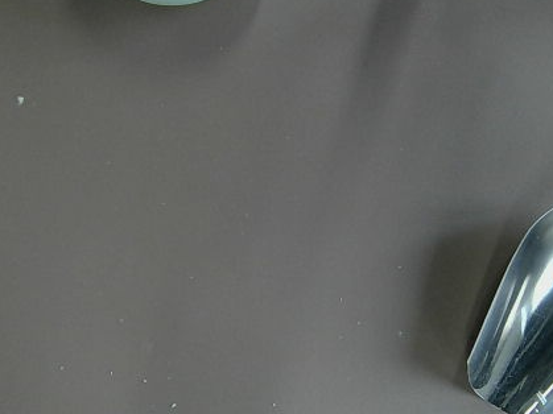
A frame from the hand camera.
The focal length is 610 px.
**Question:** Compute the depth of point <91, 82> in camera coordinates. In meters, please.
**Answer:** 0.424 m

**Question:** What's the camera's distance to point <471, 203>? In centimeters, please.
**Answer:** 39.7 cm

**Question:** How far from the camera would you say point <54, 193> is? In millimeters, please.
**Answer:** 414 mm

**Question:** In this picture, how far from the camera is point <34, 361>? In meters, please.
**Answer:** 0.398 m

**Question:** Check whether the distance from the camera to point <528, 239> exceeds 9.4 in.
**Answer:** yes

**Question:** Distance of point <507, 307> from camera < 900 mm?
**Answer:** yes

